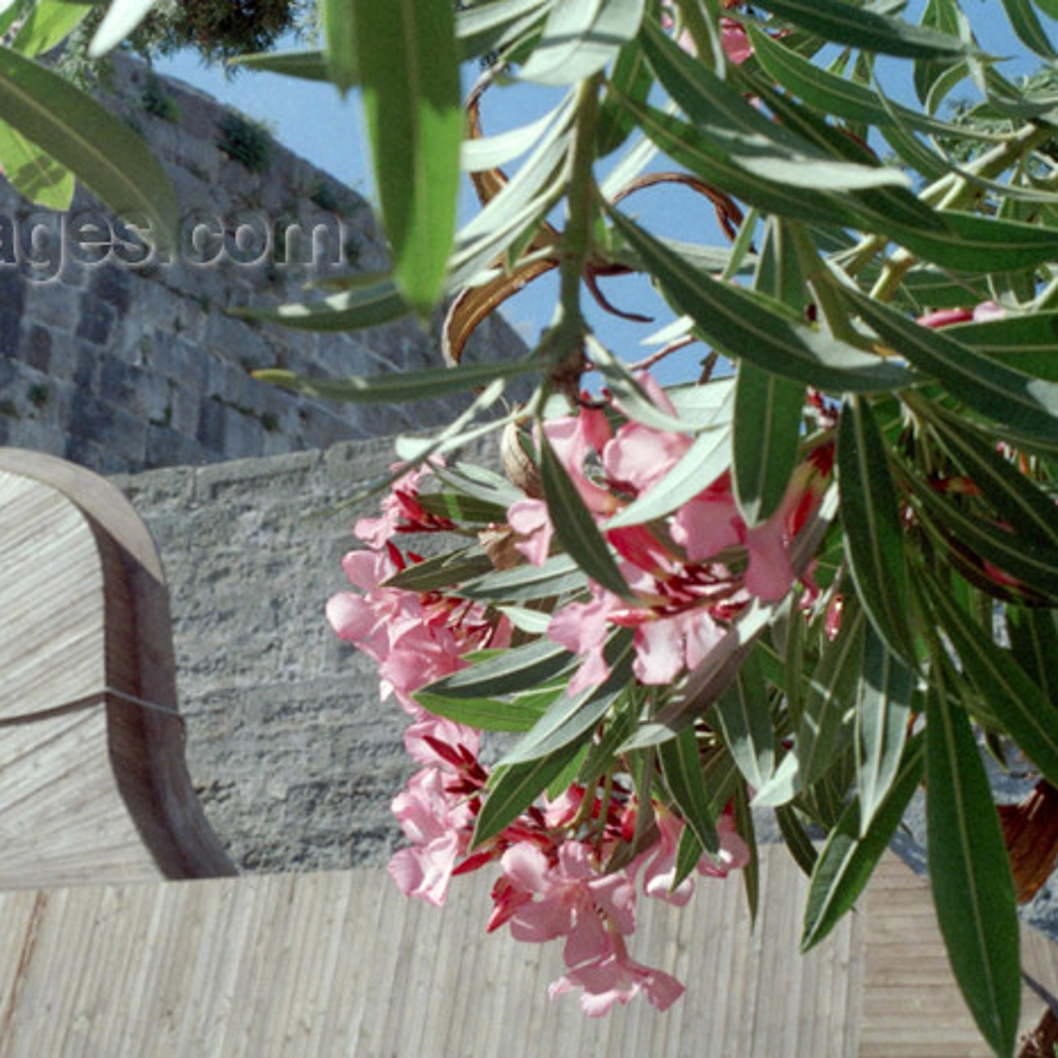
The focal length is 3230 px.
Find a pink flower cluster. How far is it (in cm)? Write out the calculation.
Position in the image: (458, 780)
Edge pixels: (359, 526), (658, 1007)
Size in pixels = √((658 - 359)² + (1007 - 526)²) = 566 px
Real size ≈ 20.9 cm
Distance from the camera = focal length · real size / size in pixels = 3230 · 20.9 / 566 = 119.3 cm
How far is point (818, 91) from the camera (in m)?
1.076
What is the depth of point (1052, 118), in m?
1.085
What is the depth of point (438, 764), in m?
1.220
